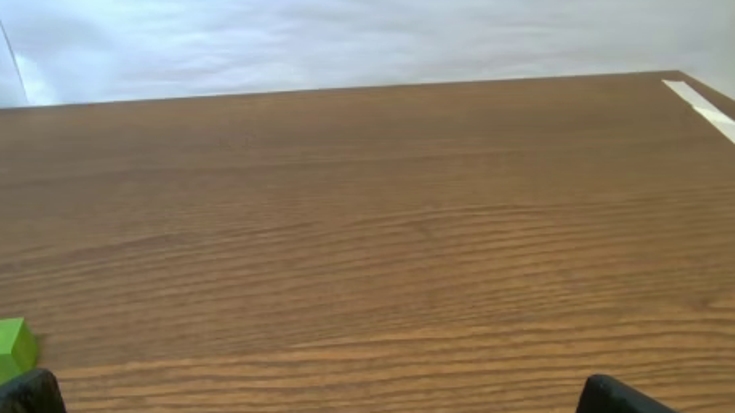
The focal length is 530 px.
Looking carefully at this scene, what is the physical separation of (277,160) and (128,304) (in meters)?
0.204

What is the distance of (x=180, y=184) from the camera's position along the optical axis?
0.443m

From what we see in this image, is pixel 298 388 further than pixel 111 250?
No

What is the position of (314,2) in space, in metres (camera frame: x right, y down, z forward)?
(-0.057, -0.215, 0.566)

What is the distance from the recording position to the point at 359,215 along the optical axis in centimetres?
41.8

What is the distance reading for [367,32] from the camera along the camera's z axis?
1.961 ft

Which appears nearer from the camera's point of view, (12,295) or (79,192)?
(12,295)

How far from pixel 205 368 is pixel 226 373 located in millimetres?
13

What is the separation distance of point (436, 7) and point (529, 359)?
16.66 inches

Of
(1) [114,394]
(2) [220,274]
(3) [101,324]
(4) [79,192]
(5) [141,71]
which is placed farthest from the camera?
(5) [141,71]

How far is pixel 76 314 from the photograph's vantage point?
1.033 ft

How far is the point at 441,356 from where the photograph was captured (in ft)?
1.006

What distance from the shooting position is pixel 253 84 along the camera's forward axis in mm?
601

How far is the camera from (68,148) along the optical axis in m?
0.485

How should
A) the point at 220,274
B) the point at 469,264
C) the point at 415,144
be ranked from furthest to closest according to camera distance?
the point at 415,144
the point at 469,264
the point at 220,274

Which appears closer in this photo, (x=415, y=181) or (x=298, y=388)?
(x=298, y=388)

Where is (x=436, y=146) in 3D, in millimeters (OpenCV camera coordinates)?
(65, -57, 519)

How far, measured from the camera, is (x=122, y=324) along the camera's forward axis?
310 millimetres

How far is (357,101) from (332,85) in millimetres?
49

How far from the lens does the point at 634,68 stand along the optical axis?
70.2 centimetres

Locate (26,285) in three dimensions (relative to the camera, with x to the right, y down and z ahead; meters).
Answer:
(-0.233, 0.054, 0.334)

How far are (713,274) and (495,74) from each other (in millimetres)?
358

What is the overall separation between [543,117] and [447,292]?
1.005ft
